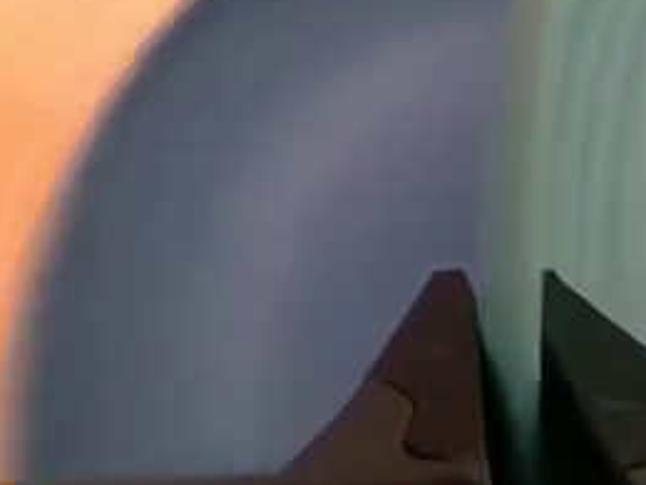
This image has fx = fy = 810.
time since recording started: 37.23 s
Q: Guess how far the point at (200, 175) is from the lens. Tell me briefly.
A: 6.6 in.
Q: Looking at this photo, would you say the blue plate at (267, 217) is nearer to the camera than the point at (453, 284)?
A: No
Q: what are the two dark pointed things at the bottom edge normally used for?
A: gripping and picking things up
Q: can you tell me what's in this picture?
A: it's a blurry close-up of a rounded blue-grey dish-like object on an orange surface, with a pale green ridged thing on the right and dark gripper jaws at the bottom.
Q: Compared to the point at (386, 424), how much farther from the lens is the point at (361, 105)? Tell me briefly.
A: 4.2 in.
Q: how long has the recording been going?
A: it's been going for 37.23 s.
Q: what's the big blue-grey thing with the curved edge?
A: it looks like a plate or shallow dish, seen up close.
